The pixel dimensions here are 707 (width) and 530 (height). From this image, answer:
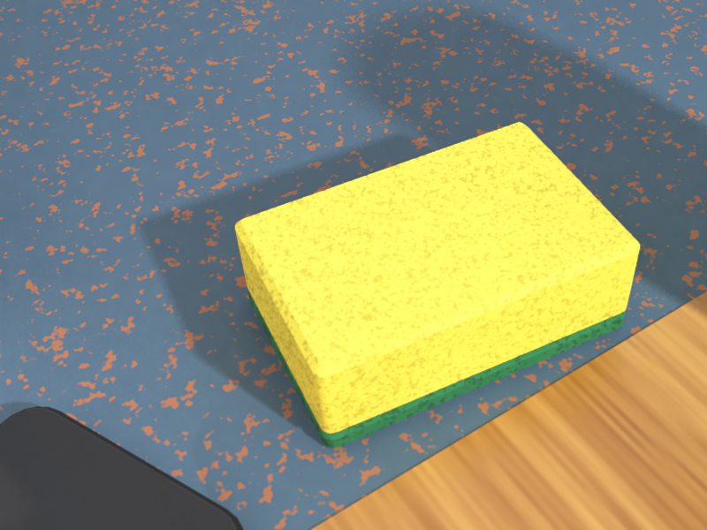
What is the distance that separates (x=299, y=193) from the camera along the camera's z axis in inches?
12.57

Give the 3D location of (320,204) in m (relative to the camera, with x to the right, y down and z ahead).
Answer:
(-0.009, -0.017, 0.265)

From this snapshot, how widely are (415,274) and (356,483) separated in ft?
0.180

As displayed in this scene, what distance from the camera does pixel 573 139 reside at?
1.082ft

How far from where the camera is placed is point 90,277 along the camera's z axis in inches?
11.74

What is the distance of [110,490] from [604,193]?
17.6cm

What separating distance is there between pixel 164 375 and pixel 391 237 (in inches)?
2.95

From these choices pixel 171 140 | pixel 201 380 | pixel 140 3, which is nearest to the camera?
pixel 201 380

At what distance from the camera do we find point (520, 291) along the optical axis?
0.241m

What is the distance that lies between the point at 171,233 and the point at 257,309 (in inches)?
1.94

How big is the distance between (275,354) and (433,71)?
0.140 metres

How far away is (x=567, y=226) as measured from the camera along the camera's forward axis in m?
0.254

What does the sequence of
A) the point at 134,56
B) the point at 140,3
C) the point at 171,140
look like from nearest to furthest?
the point at 171,140, the point at 134,56, the point at 140,3

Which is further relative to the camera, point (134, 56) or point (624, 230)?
point (134, 56)

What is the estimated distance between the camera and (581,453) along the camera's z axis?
0.804ft

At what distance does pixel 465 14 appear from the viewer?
15.18 inches

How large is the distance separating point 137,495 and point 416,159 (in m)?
0.118

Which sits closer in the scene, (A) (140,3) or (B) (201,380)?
(B) (201,380)

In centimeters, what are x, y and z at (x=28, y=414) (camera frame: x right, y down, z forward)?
(-8.5, 3.9, 25.3)

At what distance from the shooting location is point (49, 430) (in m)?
0.250

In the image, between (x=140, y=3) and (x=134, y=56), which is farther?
(x=140, y=3)

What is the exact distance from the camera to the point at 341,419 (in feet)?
0.794

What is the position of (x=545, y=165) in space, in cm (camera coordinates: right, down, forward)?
(5.4, -2.8, 27.1)
